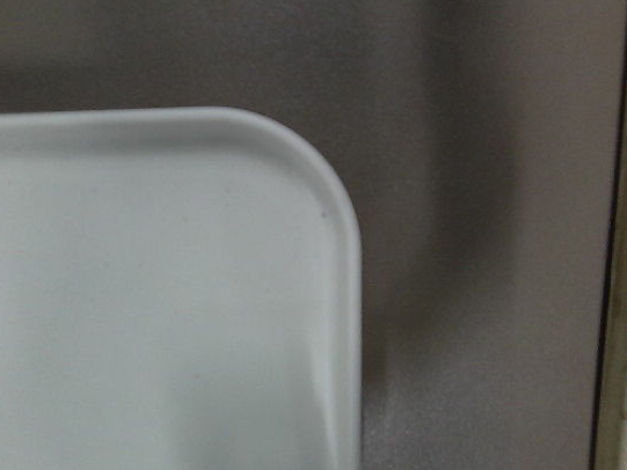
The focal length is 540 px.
depth to point (414, 441)	17.5 cm
point (174, 175) distance to camera	15.4 cm
point (537, 117) range from camera	15.7 cm
estimated depth of point (581, 302)	16.7 cm
measured depth of point (33, 144)	15.3 cm
